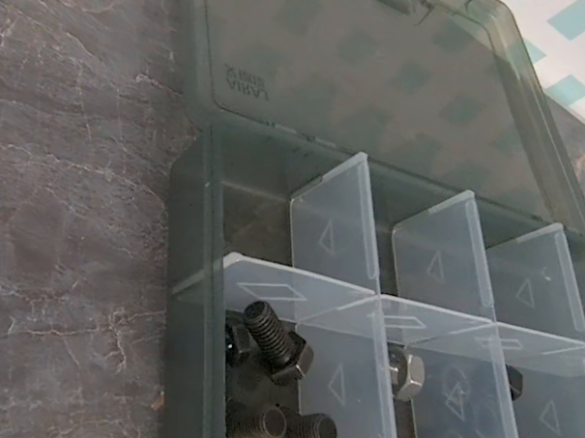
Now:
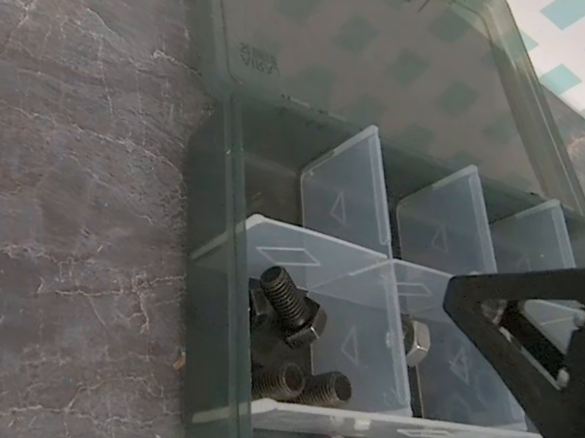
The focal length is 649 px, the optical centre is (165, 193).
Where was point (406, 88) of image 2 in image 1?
[404, 105]
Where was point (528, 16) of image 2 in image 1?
[534, 27]
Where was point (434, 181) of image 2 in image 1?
[429, 206]
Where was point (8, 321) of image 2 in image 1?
out of view
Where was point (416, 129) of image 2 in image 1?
[422, 138]
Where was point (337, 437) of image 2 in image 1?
out of view
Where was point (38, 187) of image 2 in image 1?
[10, 221]
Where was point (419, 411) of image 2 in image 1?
out of view
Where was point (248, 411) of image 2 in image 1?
out of view
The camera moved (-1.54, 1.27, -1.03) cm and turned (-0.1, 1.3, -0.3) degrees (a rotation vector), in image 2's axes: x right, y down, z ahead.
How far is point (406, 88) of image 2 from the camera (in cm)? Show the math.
Same point in image 1: (404, 105)
Lens distortion: small, but non-square pixels can throw off triangulation
Estimated depth ~ 43.6 cm
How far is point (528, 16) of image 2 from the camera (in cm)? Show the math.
Same point in image 1: (534, 27)
Lens distortion: small, but non-square pixels can throw off triangulation
Estimated depth ~ 54.6 cm
